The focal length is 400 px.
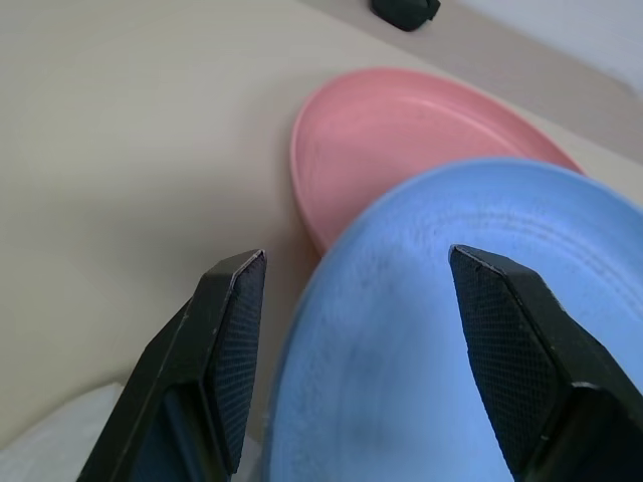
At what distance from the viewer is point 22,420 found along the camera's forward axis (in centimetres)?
10.9

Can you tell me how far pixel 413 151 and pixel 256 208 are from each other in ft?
0.352

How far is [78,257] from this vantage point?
5.46 inches

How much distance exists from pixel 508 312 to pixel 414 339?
62 mm

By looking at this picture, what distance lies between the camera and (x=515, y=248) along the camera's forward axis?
0.161 m

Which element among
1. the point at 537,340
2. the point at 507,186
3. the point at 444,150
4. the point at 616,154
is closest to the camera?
the point at 537,340

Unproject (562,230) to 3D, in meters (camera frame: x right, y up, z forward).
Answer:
(0.103, 0.003, 0.164)

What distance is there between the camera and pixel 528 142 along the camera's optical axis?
26.4 centimetres

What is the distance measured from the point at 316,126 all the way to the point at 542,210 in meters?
0.113

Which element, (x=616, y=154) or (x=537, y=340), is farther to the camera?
(x=616, y=154)

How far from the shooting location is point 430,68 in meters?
0.308

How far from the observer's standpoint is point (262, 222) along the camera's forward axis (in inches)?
6.85

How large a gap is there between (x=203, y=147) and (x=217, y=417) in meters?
0.148

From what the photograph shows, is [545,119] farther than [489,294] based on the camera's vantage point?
Yes

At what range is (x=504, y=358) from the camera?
2.93 inches

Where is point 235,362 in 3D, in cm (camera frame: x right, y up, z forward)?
(-1.4, -2.2, 7.1)

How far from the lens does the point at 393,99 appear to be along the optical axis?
24.4cm

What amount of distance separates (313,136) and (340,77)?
43 mm

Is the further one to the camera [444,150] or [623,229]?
[444,150]

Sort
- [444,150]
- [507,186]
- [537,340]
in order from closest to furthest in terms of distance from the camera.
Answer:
[537,340] < [507,186] < [444,150]

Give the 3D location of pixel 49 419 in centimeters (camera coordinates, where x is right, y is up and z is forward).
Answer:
(-7.6, -5.2, 11.2)

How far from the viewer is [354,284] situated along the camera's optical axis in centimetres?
12.6
